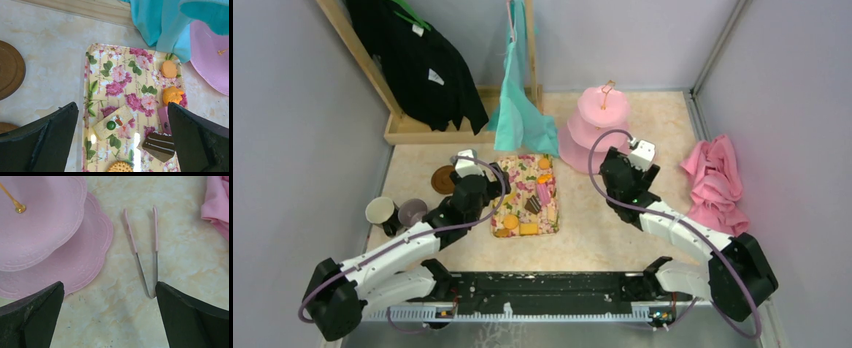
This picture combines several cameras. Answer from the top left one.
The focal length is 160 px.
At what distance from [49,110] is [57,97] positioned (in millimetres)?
26

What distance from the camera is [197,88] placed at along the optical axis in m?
0.359

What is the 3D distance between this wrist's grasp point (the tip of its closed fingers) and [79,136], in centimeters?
14.7

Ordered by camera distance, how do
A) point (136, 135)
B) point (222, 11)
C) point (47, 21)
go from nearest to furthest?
point (222, 11)
point (136, 135)
point (47, 21)

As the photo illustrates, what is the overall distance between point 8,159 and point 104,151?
218 millimetres

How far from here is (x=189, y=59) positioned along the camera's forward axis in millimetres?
342

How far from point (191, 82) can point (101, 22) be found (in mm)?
252

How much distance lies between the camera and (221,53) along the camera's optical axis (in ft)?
1.348

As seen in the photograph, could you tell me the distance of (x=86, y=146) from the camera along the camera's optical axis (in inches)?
9.97

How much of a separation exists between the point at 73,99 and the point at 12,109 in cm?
9.5

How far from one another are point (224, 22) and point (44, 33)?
0.295 metres

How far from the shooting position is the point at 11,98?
25.7 cm

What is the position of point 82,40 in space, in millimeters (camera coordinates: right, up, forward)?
(-66, 94, 322)

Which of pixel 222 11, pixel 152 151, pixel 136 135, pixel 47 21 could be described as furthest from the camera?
pixel 47 21

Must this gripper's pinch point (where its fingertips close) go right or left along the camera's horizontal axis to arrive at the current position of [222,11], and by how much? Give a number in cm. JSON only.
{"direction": "right", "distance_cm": 9.1}

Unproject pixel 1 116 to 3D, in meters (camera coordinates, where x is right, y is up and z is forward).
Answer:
(-0.174, -0.047, 0.246)

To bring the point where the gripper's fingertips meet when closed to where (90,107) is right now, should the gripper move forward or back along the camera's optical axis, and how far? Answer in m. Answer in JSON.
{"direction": "forward", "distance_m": 0.131}

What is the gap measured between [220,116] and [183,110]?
0.311 m

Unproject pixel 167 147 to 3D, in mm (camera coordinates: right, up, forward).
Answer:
(81, -94, 230)

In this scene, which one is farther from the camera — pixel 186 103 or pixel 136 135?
pixel 186 103

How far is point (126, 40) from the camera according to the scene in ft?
1.144

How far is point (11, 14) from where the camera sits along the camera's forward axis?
30.1 centimetres

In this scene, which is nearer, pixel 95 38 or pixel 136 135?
pixel 136 135

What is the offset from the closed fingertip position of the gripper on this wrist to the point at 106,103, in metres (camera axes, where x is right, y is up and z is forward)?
(-0.022, -0.013, 0.139)

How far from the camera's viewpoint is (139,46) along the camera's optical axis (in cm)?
35.2

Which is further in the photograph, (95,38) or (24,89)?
(95,38)

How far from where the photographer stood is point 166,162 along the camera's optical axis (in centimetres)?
28.1
